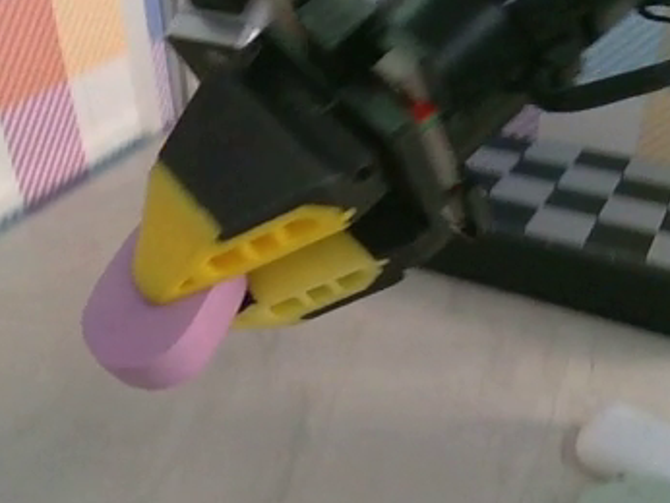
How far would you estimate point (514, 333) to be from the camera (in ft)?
1.606

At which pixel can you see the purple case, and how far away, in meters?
(157, 333), 0.225 meters

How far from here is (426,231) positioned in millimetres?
235

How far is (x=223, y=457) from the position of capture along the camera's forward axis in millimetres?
397

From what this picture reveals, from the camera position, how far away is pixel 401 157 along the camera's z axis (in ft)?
0.670

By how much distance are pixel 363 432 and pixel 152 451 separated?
114 mm

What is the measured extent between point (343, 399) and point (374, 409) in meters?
0.019

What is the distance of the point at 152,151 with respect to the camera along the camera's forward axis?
2.479 feet

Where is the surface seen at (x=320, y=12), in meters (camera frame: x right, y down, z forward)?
(-0.004, -0.064, 0.205)

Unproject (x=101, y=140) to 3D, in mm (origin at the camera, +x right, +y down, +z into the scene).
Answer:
(-234, -111, 758)

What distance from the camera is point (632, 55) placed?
658 millimetres

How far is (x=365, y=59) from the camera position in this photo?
207 mm

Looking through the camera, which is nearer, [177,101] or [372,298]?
[372,298]

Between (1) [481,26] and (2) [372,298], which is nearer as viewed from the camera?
(1) [481,26]

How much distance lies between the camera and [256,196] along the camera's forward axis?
8.15 inches

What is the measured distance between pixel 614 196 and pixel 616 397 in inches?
7.17

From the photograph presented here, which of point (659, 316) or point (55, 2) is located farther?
point (55, 2)

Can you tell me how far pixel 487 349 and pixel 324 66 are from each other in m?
0.306
